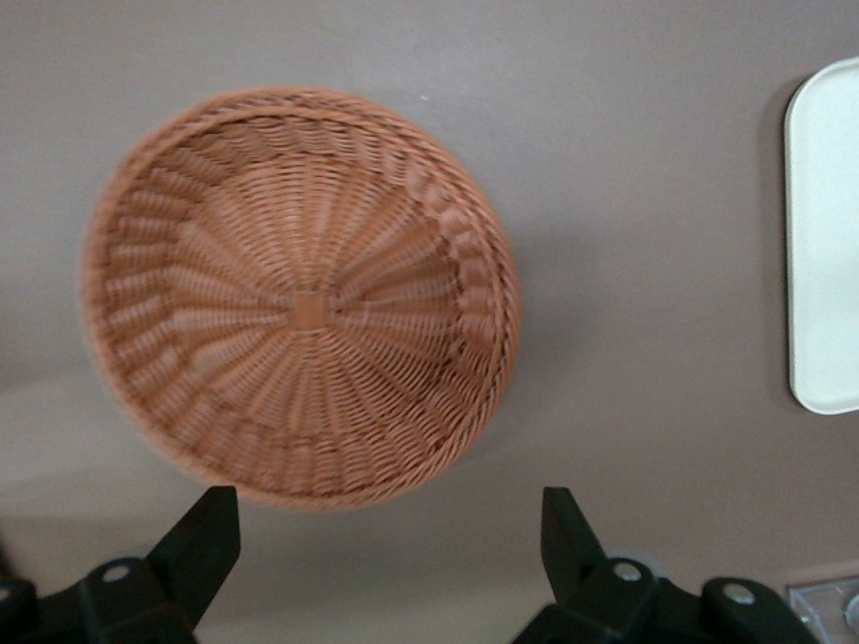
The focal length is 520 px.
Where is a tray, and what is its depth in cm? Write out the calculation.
Pixel: (820, 240)
Edges: (821, 70), (821, 413)
Apparent size = 413 - 70 = 343 px
Physical size ≈ 26.2 cm
Distance from the camera = focal length · physical size / apparent size = 520 · 26.2 / 343 = 39.7 cm
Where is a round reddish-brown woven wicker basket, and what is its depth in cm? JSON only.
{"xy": [302, 294], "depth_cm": 38.3}
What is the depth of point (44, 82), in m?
0.353
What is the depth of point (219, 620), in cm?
48.9
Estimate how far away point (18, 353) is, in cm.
40.9
